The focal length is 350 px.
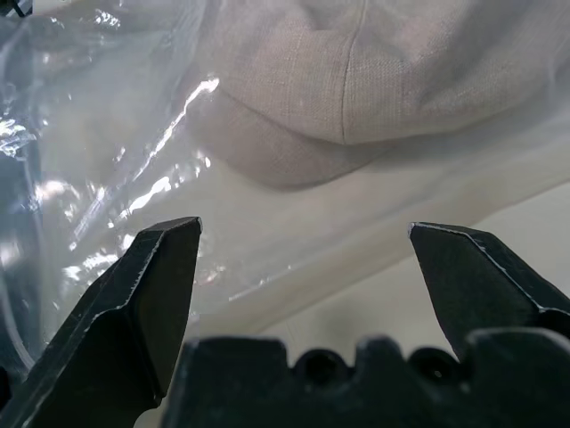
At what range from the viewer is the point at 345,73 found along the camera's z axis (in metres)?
0.13

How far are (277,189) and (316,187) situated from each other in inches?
0.78

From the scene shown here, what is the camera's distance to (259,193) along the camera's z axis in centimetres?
18.2

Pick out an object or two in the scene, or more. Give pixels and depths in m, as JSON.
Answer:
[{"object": "cap", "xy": [375, 71], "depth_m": 0.127}]

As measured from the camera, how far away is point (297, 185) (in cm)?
17.9

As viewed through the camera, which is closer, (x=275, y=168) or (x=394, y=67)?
(x=394, y=67)

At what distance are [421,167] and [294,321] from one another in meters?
0.09

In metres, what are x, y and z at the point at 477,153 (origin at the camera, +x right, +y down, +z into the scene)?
(0.090, -0.027, 0.159)

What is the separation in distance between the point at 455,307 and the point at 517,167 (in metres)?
0.11

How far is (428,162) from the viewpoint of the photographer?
0.16 meters

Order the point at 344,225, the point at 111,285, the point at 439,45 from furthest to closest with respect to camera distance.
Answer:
the point at 344,225
the point at 439,45
the point at 111,285

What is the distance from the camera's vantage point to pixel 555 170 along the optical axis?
156 mm

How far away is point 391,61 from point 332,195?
0.07 meters

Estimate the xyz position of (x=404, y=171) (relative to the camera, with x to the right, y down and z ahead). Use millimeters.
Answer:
(58, -19, 165)

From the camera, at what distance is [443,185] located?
0.524 ft

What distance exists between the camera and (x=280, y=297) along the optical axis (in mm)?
166

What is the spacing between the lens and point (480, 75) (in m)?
0.13

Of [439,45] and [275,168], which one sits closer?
[439,45]
